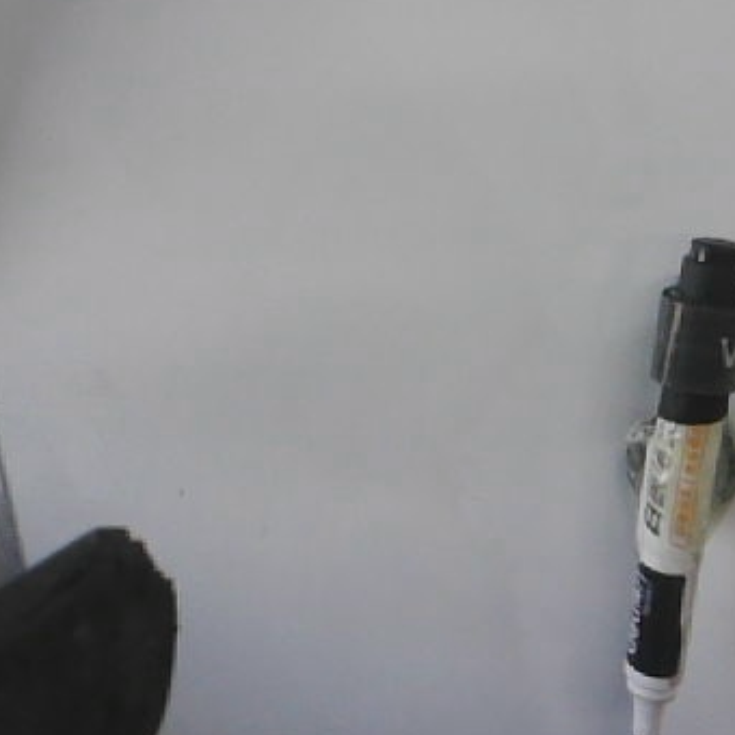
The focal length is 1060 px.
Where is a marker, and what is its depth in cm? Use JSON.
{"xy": [705, 310], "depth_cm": 24.1}
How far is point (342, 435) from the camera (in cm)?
29.6
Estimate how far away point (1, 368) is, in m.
0.310
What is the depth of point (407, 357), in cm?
28.6
